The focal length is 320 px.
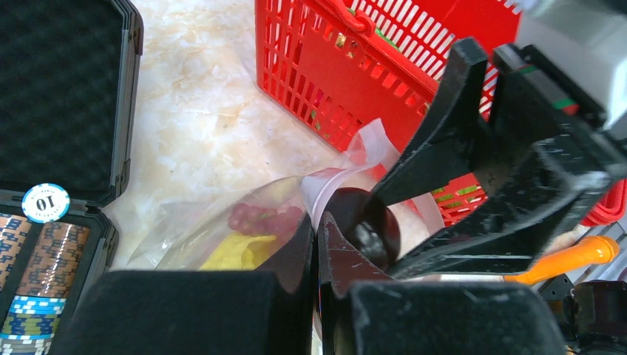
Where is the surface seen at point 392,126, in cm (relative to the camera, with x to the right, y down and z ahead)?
(8.6, -6.0, 37.3)

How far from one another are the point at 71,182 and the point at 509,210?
0.40m

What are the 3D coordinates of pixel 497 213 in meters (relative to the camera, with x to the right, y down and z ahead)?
(0.080, 0.016, 0.143)

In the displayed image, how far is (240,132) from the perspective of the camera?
0.48 meters

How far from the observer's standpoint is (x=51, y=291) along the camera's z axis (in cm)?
28.9

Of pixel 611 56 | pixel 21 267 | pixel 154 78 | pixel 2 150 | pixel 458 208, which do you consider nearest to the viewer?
pixel 611 56

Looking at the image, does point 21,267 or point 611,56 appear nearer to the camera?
point 611,56

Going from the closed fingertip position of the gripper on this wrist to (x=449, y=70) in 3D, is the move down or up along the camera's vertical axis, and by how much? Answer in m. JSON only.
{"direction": "up", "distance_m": 0.074}

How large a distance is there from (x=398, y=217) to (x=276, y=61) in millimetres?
293

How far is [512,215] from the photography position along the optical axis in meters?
0.14

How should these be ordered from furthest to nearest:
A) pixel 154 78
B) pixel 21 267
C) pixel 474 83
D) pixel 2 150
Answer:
pixel 154 78 > pixel 2 150 > pixel 21 267 > pixel 474 83

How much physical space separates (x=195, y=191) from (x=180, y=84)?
17.1 centimetres

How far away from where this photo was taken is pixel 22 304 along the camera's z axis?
27.8 centimetres

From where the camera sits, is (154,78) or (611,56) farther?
(154,78)

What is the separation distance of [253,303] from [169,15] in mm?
608

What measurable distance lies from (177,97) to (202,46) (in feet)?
0.35

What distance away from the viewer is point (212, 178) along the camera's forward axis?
0.44 m

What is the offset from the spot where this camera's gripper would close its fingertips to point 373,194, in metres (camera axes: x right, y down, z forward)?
(0.035, -0.009, 0.058)

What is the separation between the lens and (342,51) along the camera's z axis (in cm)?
32.8

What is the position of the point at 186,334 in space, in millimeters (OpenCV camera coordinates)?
(-12, 15, 29)

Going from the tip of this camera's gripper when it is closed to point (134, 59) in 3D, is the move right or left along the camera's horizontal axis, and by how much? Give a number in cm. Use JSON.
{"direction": "left", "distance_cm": 18.6}

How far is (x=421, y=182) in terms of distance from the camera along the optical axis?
0.21 meters

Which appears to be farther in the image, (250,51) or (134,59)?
(250,51)

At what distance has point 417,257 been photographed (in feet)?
0.58

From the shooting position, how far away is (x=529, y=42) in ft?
0.47

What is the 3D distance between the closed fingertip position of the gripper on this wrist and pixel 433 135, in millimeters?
84

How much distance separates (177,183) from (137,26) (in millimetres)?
192
